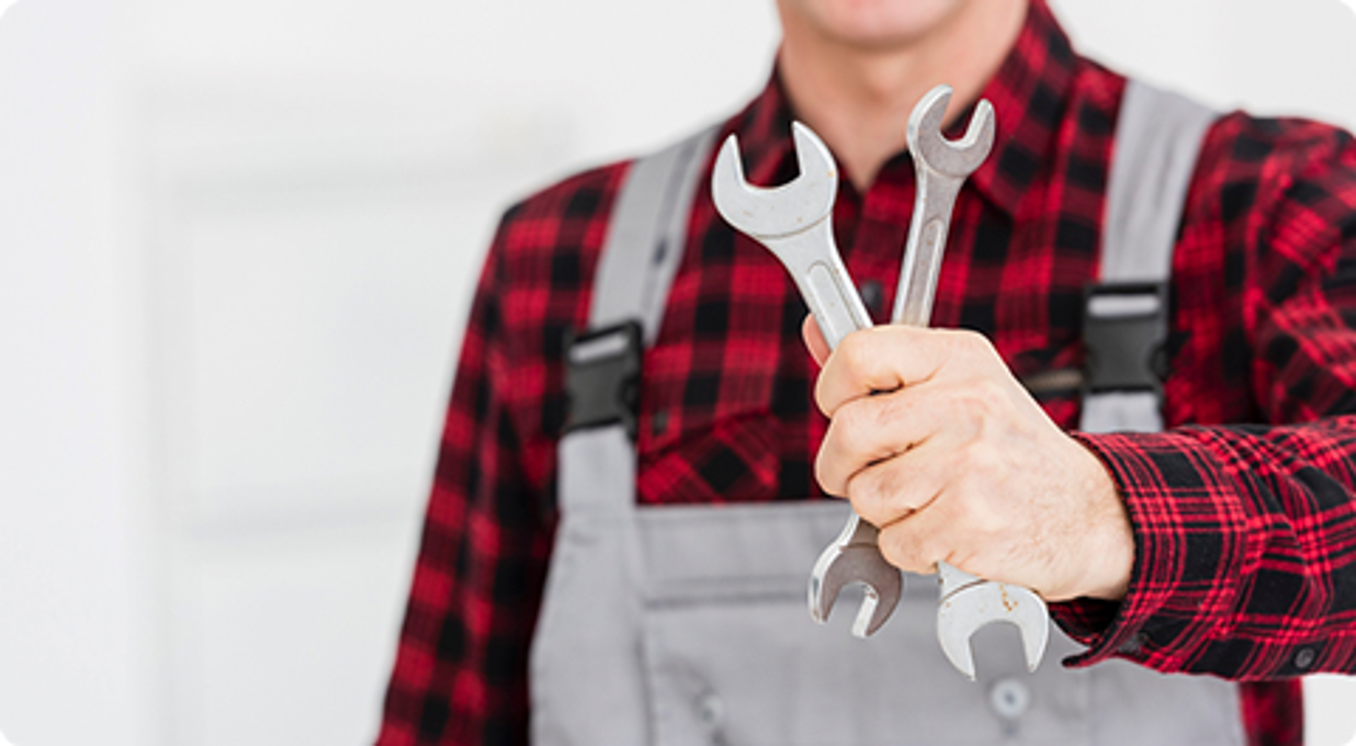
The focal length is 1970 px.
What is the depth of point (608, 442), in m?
1.053
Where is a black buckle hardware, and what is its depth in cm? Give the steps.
Location: (603, 377)
Edge pixels: (594, 425), (614, 326)
Size in pixels = √((614 - 594)² + (425 - 326)²) = 101 px
Real size ≈ 5.5 cm
Depth = focal length · real size / size in pixels = 1970 · 5.5 / 101 = 107.3 cm
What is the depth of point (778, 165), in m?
1.128
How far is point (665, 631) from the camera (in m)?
1.026
